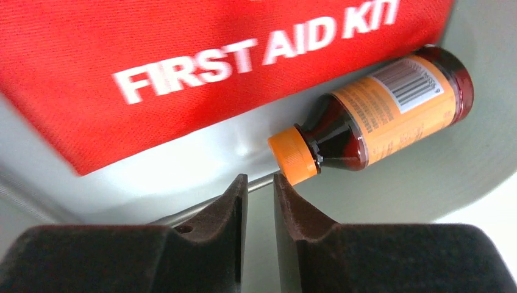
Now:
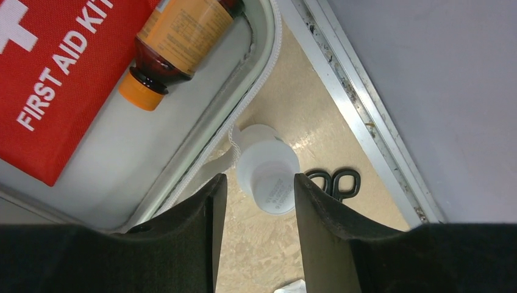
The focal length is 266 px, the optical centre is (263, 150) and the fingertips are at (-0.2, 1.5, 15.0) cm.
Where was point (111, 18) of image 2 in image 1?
[376, 34]
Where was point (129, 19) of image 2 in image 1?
[380, 48]
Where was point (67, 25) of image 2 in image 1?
[333, 9]
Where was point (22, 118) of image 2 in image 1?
[132, 76]
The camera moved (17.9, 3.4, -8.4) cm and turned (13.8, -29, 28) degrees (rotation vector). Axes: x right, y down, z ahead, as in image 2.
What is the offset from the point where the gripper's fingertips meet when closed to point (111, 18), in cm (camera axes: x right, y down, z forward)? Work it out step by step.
In image 1: (376, 34)
Lens distortion: small
Corrected for the turn = (376, 34) rotated by (-13.8, 29, -28) degrees = (480, -7)
Parallax in x = 480 - 111 = 369 px
Pixels from centre = 480 - 263 = 217 px
Depth = (focal length * move right - pixels from centre * move ahead) / parallax = (266 * 17.9 - 217 * (-8.4)) / 369 = (4761.4 - (-1822.8)) / 369 = 6584.2 / 369 = 17.8 cm
Right of the camera: about -10.4 cm
Down from the camera: about -9.0 cm
Offset = (right, down, depth) - fingertips = (-10.4, -9.0, 17.8) - (-0.2, 1.5, 15.0) = (-10.2, -10.5, 2.8) cm
Between the fingers? no
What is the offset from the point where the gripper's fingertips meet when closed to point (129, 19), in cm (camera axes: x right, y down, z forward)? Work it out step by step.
In image 1: (380, 48)
Lens distortion: small
Corrected for the turn = (380, 48) rotated by (-13.8, 29, -28) degrees = (497, 1)
Parallax in x = 497 - 129 = 368 px
Pixels from centre = 497 - 263 = 234 px
Depth = (focal length * move right - pixels from centre * move ahead) / parallax = (266 * 17.9 - 234 * (-8.4)) / 368 = (4761.4 - (-1965.6)) / 368 = 6727 / 368 = 18.3 cm
Right of the camera: about -9.4 cm
Down from the camera: about -9.1 cm
Offset = (right, down, depth) - fingertips = (-9.4, -9.1, 18.3) - (-0.2, 1.5, 15.0) = (-9.2, -10.6, 3.3) cm
Between the fingers? no
